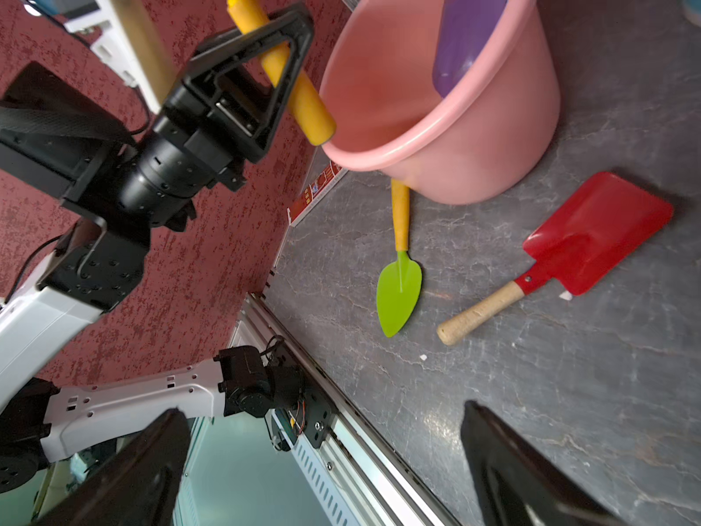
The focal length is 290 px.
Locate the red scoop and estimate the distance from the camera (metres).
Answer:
[597,232], 0.288 metres

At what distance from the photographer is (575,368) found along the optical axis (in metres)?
0.281

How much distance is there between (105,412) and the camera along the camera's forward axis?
317 millimetres

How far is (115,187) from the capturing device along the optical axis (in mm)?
225

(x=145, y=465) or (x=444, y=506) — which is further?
(x=444, y=506)

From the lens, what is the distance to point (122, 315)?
0.578m

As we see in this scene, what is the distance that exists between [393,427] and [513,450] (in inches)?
13.28

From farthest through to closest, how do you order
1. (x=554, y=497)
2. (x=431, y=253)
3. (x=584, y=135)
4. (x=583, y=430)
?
(x=431, y=253), (x=584, y=135), (x=583, y=430), (x=554, y=497)

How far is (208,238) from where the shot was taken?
2.121 feet

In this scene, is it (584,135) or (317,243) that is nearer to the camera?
(584,135)

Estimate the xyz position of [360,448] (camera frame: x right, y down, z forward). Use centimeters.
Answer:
(1.1, 23.5, 40.8)

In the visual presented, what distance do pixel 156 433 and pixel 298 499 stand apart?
49.2 cm

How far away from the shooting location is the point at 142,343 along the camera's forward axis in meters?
0.621

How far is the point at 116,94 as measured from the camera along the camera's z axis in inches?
18.87

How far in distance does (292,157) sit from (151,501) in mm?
722

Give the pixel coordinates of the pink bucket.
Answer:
[474, 150]

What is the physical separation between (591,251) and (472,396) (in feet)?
0.561

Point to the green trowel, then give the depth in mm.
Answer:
[399,291], 422 mm

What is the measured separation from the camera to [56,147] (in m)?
0.188

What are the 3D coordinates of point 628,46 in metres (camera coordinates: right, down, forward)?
(0.265, -0.194, 0.308)
